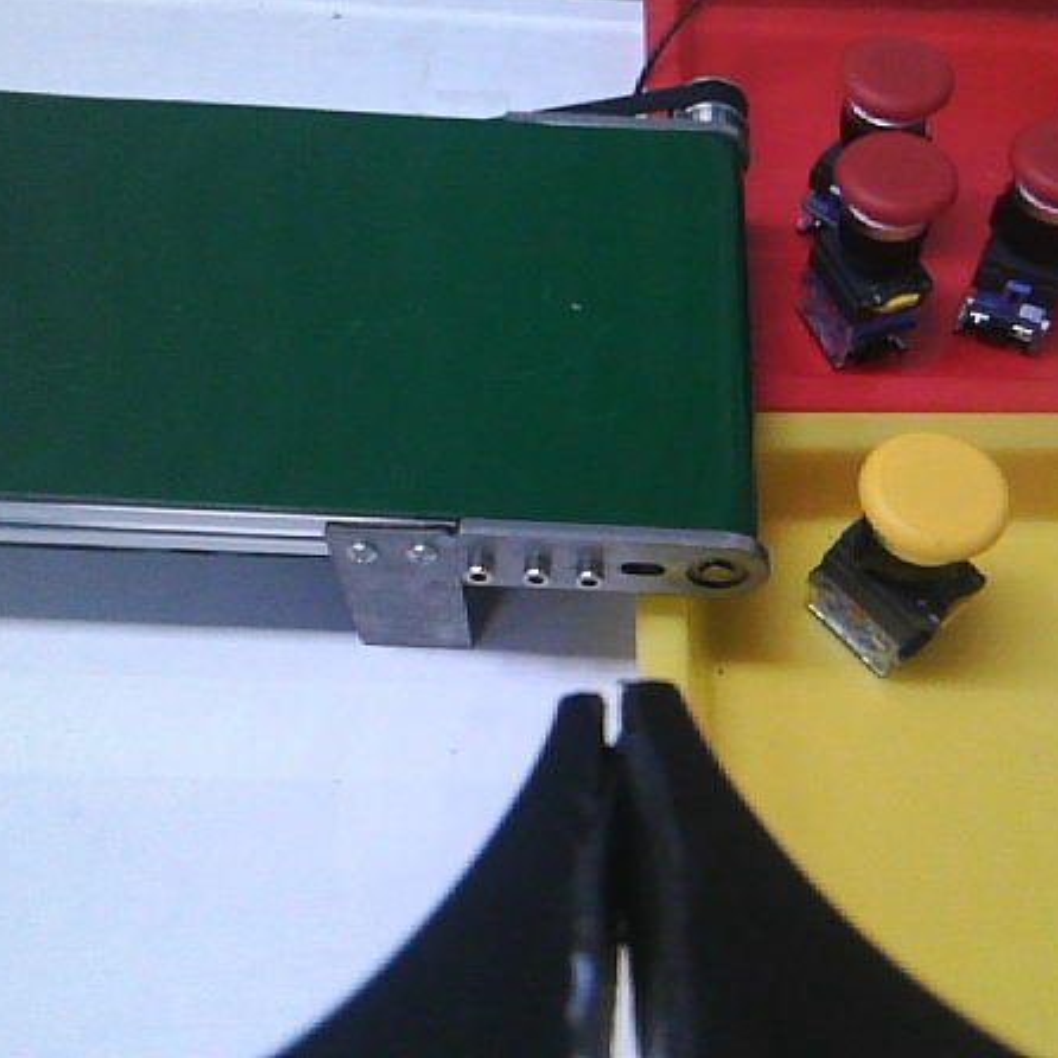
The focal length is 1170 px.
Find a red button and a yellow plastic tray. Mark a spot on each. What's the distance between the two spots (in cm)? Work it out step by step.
Red button: pixel (897, 179), depth ≈ 35.7 cm
Yellow plastic tray: pixel (966, 798), depth ≈ 32.9 cm
Offset across the image ≈ 18.1 cm
Depth offset = 35.7 − 32.9 = 2.8 cm
Distance = √(offset across the image² + depth offset²) = √(18.1² + 2.8²) = 18.3 cm
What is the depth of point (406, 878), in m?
0.316
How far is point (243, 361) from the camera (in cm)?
32.0
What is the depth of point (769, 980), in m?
0.067
